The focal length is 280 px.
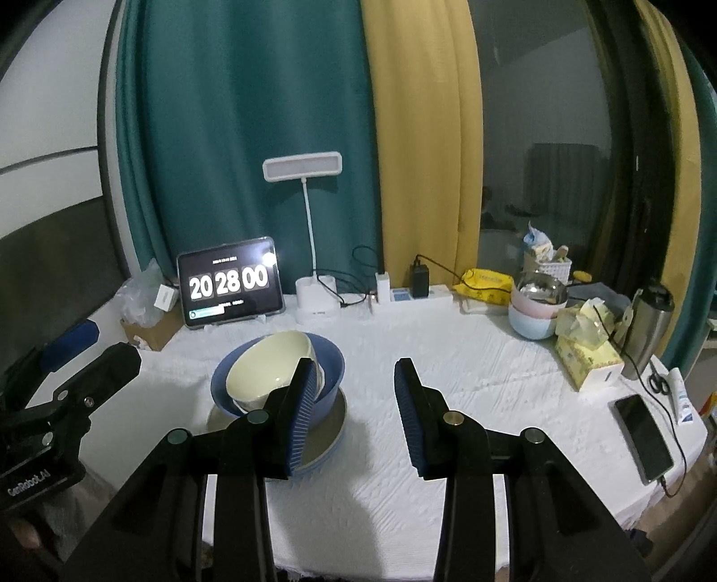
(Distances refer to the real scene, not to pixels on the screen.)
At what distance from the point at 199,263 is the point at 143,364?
0.895ft

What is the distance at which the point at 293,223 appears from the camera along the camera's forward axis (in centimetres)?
60.4

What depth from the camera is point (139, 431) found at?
30.4cm

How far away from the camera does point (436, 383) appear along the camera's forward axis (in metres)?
0.405

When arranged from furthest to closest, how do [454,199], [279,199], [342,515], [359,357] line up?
[279,199], [454,199], [359,357], [342,515]

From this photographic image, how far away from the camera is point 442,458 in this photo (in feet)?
0.215

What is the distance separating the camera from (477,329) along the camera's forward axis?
0.516 metres

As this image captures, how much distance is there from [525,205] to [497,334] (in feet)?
1.914

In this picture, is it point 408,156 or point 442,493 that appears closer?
point 442,493

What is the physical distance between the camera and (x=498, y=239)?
82.8 cm

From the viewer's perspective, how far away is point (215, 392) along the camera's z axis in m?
0.280

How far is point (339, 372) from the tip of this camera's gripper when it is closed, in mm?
183

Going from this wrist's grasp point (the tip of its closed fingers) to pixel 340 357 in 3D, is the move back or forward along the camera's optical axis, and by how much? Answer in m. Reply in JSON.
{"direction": "forward", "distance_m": 0.197}

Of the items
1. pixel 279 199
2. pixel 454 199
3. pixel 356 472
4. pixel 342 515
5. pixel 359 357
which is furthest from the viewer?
pixel 279 199

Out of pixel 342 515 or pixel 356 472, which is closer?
pixel 342 515

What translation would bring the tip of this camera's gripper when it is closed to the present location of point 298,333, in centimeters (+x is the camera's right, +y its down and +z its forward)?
(-7.2, 1.5, 20.9)

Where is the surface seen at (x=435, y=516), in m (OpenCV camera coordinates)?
(0.087, 0.242, 0.215)

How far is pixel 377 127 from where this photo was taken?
1.597 ft

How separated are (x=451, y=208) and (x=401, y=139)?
0.181 metres

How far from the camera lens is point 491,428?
1.011 ft

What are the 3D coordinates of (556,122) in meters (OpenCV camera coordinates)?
(0.746, -0.630, 0.670)

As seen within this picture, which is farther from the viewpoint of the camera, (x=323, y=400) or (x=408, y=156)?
(x=408, y=156)

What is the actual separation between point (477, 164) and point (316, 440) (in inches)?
22.62

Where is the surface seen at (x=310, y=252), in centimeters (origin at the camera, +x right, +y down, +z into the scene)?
(-10.3, -9.3, 63.1)

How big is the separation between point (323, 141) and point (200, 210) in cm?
34.7

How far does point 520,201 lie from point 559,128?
38.3 centimetres

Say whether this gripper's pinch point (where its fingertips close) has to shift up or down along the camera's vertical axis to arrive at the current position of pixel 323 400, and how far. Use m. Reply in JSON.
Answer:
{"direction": "down", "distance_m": 0.074}
